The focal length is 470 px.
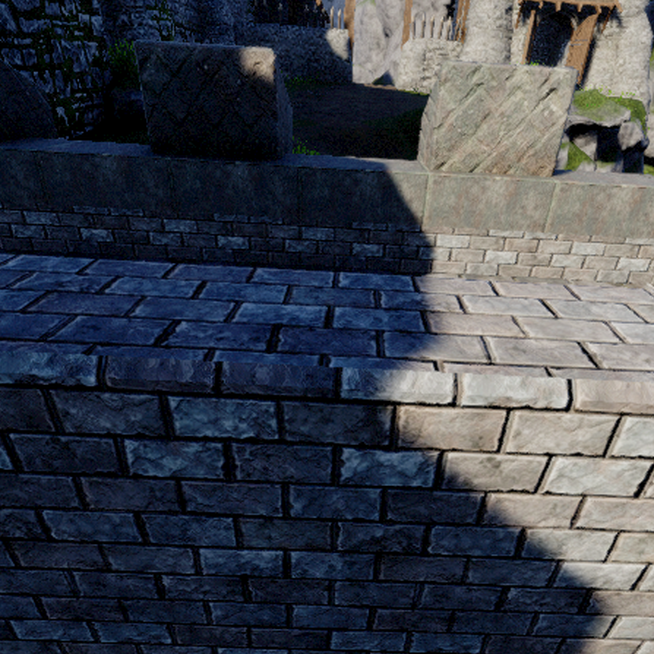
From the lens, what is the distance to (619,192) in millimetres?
4918

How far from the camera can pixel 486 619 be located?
1.98 metres

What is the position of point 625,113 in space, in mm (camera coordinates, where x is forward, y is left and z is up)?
(22526, -14227, 10016)

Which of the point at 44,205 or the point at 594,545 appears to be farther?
the point at 44,205

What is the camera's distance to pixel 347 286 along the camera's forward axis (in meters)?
2.15

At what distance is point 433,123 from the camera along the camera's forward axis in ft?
16.8

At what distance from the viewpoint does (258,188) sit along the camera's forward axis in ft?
17.0

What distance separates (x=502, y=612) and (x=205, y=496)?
4.69 ft

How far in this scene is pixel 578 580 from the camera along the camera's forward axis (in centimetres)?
182

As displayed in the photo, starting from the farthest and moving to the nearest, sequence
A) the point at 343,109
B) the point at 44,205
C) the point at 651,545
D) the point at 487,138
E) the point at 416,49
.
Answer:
the point at 416,49, the point at 343,109, the point at 44,205, the point at 487,138, the point at 651,545

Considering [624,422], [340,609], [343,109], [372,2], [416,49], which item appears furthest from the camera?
[372,2]

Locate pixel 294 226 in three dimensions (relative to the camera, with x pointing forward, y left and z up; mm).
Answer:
(5338, 332, 1075)

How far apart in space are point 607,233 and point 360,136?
698 inches

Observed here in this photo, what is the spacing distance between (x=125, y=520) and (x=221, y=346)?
830 mm

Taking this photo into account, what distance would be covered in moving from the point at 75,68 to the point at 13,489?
11138mm

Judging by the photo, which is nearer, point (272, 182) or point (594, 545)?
point (594, 545)

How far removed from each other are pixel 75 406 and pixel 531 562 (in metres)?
1.82

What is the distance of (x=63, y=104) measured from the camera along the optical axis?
1008cm

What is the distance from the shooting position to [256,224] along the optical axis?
5362 mm

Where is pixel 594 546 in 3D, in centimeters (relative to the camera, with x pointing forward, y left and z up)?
(173, -108, -88)

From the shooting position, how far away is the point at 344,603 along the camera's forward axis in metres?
1.97

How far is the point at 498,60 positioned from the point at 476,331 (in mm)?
35535

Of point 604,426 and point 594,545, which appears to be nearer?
point 604,426
